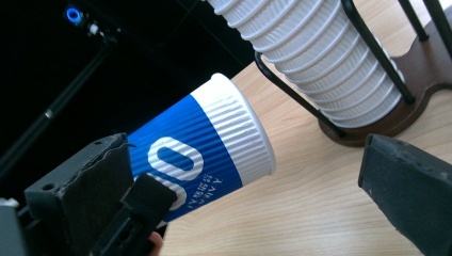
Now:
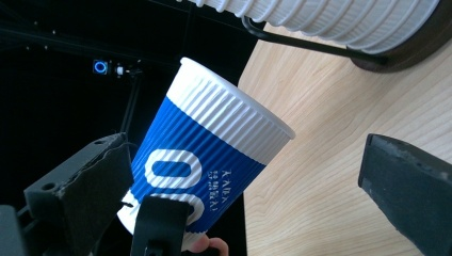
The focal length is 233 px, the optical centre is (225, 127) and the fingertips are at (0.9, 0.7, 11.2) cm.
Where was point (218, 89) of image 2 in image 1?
[241, 109]
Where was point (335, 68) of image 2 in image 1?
[303, 123]
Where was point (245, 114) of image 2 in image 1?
[253, 137]
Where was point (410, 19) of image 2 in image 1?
[370, 114]
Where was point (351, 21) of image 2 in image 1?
[334, 96]
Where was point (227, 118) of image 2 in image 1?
[237, 134]
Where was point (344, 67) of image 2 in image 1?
[311, 125]
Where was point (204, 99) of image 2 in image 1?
[226, 111]
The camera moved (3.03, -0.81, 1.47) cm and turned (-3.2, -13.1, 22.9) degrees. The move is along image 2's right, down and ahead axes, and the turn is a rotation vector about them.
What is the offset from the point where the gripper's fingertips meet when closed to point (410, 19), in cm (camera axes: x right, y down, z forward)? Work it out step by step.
In image 1: (370, 114)
Lens distortion: small
With the camera's turn undone = (370, 114) rotated by (3.2, 13.1, -22.9) degrees = (435, 18)
Disparity in x = 435 - 410 = 25 px
Pixels from centre = 435 - 225 = 210 px
Depth = (focal length · move right - pixels from centre · move ahead) / disparity = (233 · 3.03 - 210 · 1.47) / 25 = (705.99 - 308.7) / 25 = 397.29 / 25 = 15.9 cm
Right of the camera ≈ 12.8 cm
Down from the camera ≈ -7.5 cm
Offset = (right, down, depth) - fingertips = (12.8, -7.5, 15.9) - (0.9, 0.7, 11.2) = (11.9, -8.2, 4.7) cm
Would the fingertips close on that exact spot? no
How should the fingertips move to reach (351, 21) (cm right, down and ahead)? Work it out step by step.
In image 1: (334, 96)
Lens distortion: small
With the camera's turn undone = (334, 96) rotated by (3.2, 13.1, -22.9) degrees = (381, 19)
Disparity in x = 381 - 351 = 30 px
Pixels from centre = 381 - 225 = 156 px
Depth = (focal length · move right - pixels from centre · move ahead) / disparity = (233 · 3.03 - 156 · 1.47) / 30 = (705.99 - 229.32) / 30 = 476.67 / 30 = 15.9 cm
Right of the camera = (x - centre x) · depth / focal length = (351 - 225) · 15.9 / 233 = 8.6 cm
Down from the camera = (y - centre y) · depth / focal length = (21 - 127) · 15.9 / 233 = -7.2 cm
Offset = (right, down, depth) - fingertips = (8.6, -7.2, 15.9) - (0.9, 0.7, 11.2) = (7.7, -7.9, 4.7) cm
Would the fingertips close on that exact spot? no
